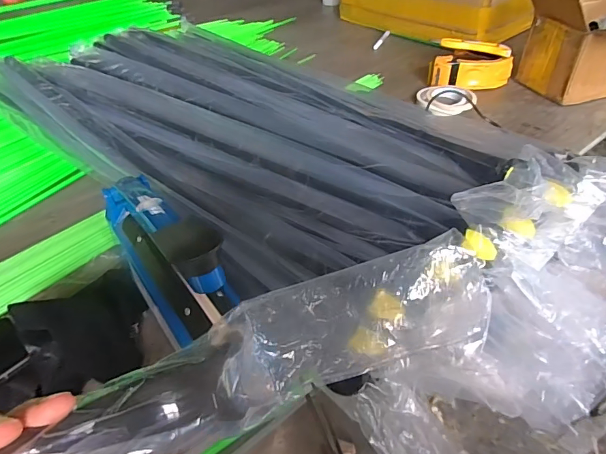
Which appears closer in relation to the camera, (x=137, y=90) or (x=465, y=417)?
(x=137, y=90)

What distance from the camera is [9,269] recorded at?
50.8 cm

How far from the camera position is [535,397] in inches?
13.90

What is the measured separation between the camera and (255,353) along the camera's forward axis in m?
0.212

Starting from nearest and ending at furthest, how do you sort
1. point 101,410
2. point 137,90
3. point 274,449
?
1. point 101,410
2. point 137,90
3. point 274,449

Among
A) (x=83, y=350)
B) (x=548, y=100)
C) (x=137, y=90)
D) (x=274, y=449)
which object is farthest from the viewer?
(x=274, y=449)

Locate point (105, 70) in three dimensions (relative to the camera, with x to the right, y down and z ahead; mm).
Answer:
(-368, -295, 819)

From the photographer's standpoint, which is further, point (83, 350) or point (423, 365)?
point (83, 350)

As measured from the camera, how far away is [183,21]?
1.042 metres

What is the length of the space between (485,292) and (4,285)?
0.512m

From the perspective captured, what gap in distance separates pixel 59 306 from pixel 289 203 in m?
0.259

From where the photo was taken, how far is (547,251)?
0.371 meters

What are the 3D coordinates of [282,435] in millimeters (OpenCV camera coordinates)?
(-50, 541, 1130)

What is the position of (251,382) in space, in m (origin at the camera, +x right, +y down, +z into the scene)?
(-0.024, 0.074, 0.209)

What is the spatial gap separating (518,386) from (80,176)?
25.61 inches

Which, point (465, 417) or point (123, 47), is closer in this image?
point (123, 47)

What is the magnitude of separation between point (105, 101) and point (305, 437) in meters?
0.916

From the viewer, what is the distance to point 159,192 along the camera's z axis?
0.535 m

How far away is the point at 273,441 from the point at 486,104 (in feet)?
3.111

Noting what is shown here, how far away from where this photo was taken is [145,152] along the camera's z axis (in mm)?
619

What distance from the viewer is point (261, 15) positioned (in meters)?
1.261

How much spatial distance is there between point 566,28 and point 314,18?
734 millimetres

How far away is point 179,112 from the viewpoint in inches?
25.40
